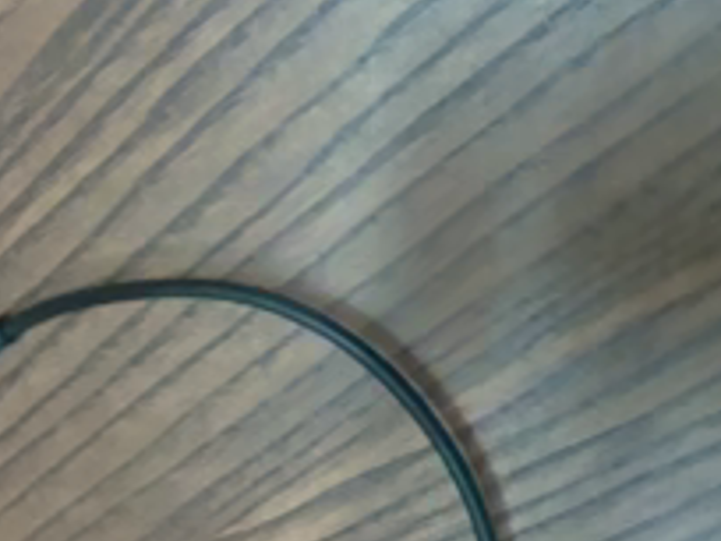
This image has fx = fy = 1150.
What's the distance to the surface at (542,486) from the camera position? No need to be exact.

0.24 metres

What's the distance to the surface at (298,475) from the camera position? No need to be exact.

0.26 metres

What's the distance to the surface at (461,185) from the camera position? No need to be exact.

0.24 metres

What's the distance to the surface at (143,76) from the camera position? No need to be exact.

0.25 metres

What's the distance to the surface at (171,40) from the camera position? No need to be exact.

0.25 metres

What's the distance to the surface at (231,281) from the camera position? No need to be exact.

0.25 metres

